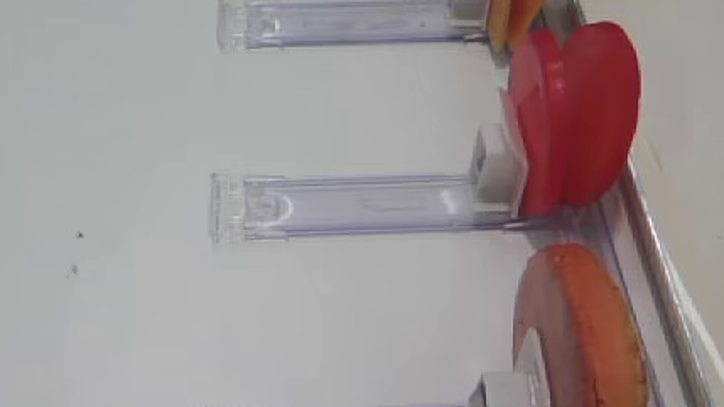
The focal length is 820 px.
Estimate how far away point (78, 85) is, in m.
0.45
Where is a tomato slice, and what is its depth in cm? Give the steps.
Location: (603, 90)
Opposite edges: (600, 197), (602, 23)
Span in the image = sqrt((602 - 600)**2 + (197 - 23)**2) = 174 px
Real span ~ 7.6 cm
Depth = focal length * real span / span in the image = 820 * 7.6 / 174 = 35.8 cm
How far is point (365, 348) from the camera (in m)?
0.36
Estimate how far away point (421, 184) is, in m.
0.41
